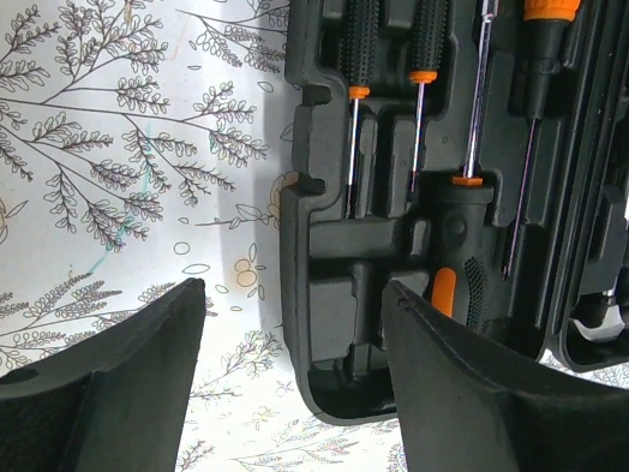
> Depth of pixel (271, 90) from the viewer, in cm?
19.0 centimetres.
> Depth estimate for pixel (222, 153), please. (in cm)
18.9 centimetres.
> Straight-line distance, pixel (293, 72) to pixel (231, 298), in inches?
3.9 inches.
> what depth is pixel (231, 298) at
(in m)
0.207 metres.
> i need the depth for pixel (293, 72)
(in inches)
6.5 inches.
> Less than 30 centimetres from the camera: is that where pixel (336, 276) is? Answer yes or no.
Yes.
